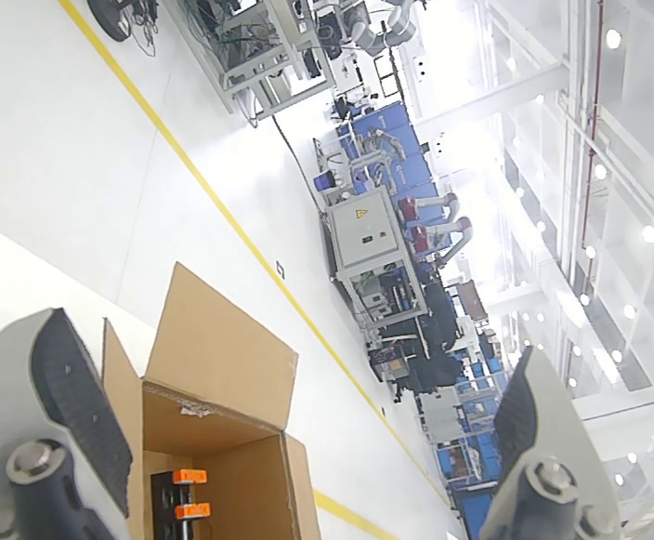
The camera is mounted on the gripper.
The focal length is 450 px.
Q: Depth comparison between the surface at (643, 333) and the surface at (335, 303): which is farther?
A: surface at (643, 333)
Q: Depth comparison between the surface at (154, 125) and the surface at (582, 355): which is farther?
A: surface at (582, 355)
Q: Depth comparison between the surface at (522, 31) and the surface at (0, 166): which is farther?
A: surface at (522, 31)
